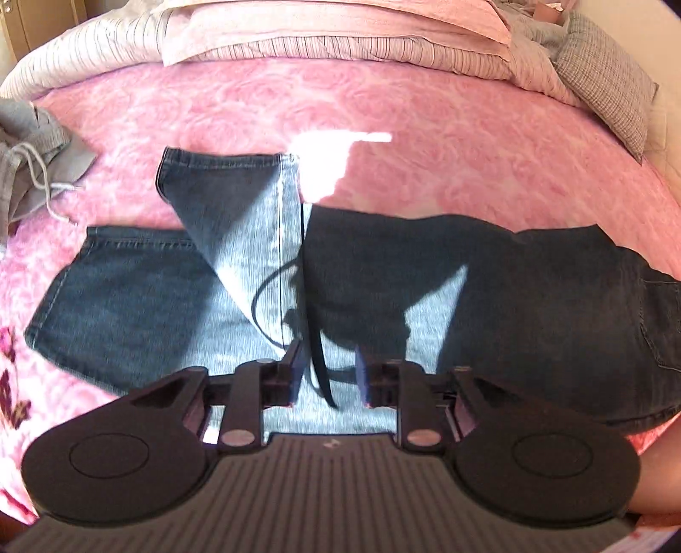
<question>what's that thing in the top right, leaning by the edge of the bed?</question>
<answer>it's a grey patterned cushion.</answer>
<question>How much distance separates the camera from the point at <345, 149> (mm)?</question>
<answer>Roughly 393 mm</answer>
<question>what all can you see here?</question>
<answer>a pair of dark blue jeans, a pink patterned bedspread, a grey cushion, some rolled or folded bedding, a grey cloth item with a pale drawstring, and a black gripper.</answer>
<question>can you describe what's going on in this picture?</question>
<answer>a black two-fingered gripper is reaching over a bed where a garment is laid out, with one leg partly folded up. sunlight falls across the middle, and bedding and a cushion are at the far end.</answer>
